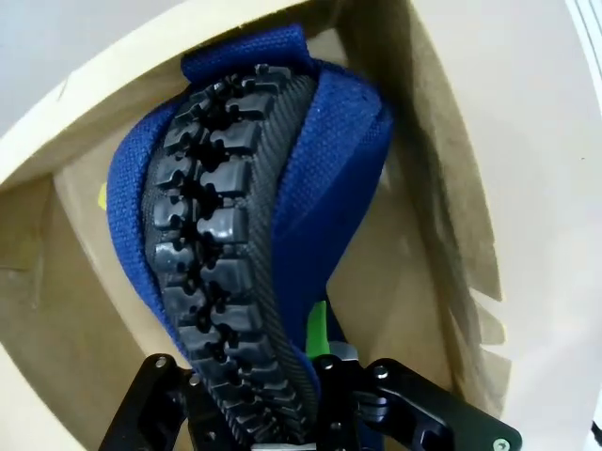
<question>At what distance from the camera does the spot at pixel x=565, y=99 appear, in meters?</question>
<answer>0.149 meters.</answer>
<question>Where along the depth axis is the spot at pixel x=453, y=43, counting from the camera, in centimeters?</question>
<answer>14.3 centimeters.</answer>
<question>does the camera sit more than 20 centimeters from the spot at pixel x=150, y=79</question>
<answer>Nope.</answer>
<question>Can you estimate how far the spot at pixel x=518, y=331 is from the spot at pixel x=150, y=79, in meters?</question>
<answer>0.246 meters.</answer>
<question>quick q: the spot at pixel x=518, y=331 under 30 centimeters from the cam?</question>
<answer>Yep.</answer>
